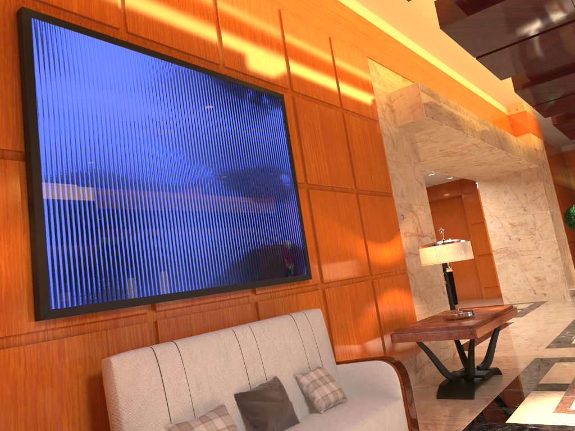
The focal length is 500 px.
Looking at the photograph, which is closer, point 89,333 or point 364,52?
point 89,333

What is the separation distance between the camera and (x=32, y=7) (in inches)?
96.1

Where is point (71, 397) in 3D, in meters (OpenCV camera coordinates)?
(-0.94, 0.88, 2.17)

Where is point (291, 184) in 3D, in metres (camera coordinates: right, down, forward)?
(0.03, -0.08, 3.74)

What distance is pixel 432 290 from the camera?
5.59 meters

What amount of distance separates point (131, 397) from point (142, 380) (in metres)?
0.09

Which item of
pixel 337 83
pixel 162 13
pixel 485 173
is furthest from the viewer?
pixel 485 173

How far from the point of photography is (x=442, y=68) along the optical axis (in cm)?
783

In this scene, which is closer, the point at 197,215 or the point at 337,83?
the point at 197,215

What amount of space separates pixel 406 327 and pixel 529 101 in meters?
4.98

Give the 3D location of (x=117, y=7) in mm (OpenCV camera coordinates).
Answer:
(-978, -1083, 2865)

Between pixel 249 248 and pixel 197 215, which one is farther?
pixel 249 248

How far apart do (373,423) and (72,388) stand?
1521mm

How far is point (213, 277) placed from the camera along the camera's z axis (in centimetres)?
291

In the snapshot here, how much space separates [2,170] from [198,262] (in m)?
1.12

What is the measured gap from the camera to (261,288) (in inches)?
130

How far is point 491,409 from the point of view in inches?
144

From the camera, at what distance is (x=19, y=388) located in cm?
202

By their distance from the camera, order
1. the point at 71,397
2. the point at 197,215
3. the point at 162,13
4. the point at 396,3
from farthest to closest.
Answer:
the point at 396,3 > the point at 162,13 > the point at 197,215 > the point at 71,397

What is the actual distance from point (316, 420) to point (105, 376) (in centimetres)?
113

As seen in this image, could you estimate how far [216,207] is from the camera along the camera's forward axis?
3060mm

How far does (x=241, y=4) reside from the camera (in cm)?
384

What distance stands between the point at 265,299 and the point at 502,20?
3.55 meters
